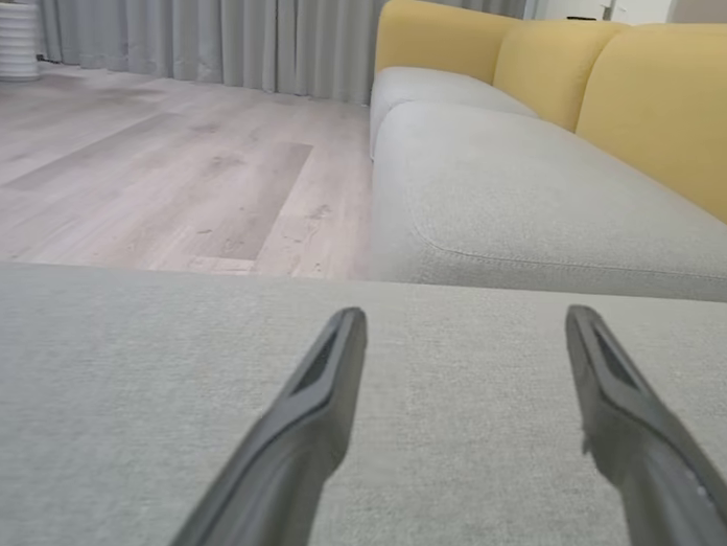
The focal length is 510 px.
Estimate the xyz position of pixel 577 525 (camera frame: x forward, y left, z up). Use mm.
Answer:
(188, -83, -100)

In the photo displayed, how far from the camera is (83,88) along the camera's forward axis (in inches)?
112.77

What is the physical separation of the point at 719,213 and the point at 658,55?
486 mm

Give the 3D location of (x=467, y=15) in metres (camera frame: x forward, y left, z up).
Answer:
(2.518, -0.517, 1.297)

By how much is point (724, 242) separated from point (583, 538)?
616 millimetres

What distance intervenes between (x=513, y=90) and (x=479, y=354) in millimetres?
2136

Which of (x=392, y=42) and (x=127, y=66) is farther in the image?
(x=127, y=66)

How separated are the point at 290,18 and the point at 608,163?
285.2 cm

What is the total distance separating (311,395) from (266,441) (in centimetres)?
1.1

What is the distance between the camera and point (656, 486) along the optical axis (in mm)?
60

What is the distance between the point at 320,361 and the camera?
93mm

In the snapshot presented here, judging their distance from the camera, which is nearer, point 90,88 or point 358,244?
point 358,244

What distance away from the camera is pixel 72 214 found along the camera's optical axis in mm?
1390

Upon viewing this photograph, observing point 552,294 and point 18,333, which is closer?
point 18,333

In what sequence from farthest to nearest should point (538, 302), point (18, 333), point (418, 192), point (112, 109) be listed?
point (112, 109), point (418, 192), point (538, 302), point (18, 333)

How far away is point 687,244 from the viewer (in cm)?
59.7

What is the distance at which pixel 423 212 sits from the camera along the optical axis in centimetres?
65.0

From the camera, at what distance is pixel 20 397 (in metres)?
0.253

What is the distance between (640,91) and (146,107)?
2246 millimetres

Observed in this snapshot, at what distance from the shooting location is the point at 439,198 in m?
0.679

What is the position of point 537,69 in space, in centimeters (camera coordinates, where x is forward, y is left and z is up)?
(188.0, -66.1, 78.5)

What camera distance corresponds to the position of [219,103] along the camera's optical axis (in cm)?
289.1

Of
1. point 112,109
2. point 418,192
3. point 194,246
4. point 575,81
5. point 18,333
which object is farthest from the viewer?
point 112,109
